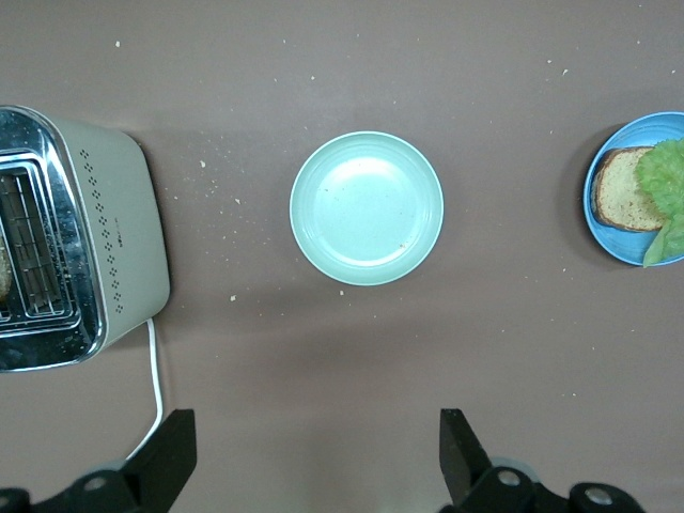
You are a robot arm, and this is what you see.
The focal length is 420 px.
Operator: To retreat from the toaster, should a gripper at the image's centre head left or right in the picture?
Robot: Right
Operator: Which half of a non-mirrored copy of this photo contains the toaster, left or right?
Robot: Left
